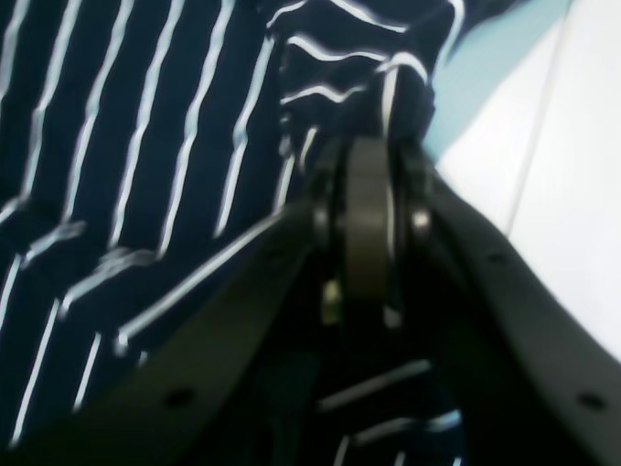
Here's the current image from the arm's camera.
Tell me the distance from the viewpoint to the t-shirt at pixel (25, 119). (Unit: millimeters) 284 millimeters
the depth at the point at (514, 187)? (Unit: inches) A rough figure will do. 9 inches
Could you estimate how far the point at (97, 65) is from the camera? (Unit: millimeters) 276 millimeters
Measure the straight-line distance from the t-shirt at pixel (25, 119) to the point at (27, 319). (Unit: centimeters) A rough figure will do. 10 centimeters
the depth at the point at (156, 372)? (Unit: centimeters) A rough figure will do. 7 centimeters
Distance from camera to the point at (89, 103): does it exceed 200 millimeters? Yes
